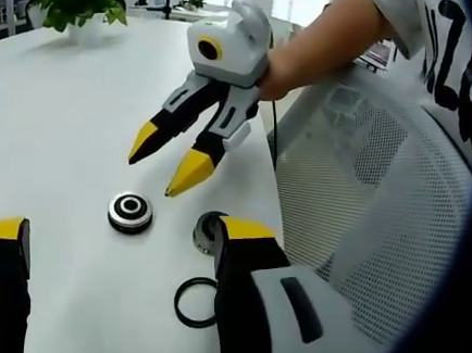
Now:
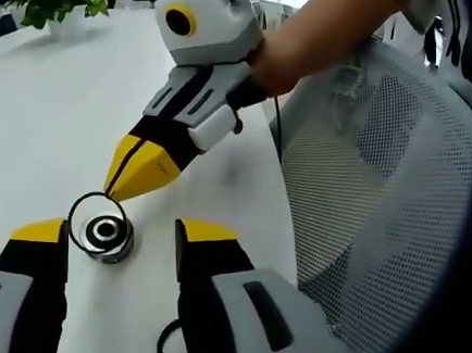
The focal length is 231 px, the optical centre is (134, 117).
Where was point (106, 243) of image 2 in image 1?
[130, 216]
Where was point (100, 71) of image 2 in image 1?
[119, 76]
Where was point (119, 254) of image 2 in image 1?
[138, 226]
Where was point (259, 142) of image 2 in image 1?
[256, 145]
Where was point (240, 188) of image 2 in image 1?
[239, 183]
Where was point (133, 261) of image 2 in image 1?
[150, 232]
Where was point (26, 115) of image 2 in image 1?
[52, 110]
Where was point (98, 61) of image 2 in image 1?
[116, 67]
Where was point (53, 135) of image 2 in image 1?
[79, 129]
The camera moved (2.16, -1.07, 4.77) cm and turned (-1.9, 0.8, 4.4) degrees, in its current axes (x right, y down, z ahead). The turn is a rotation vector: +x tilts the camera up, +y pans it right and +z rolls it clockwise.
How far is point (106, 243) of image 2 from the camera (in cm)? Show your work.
Same point in image 1: (130, 216)
Lens distortion: too large to triangulate
Depth ~ 15.0 cm
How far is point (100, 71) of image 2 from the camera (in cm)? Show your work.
Same point in image 1: (119, 76)
Lens distortion: small
With the camera's turn undone = (119, 76) rotated by (1.9, -0.8, -4.4) degrees = (112, 69)
Parallax in x = 112 - 100 = 12 px
Pixels from centre = 112 - 134 = -22 px
Depth = (focal length * move right - pixels from centre * move ahead) / parallax = (231 * 2.16 - (-22) * 4.77) / 12 = (498.96 - (-104.94)) / 12 = 603.9 / 12 = 50.3 cm
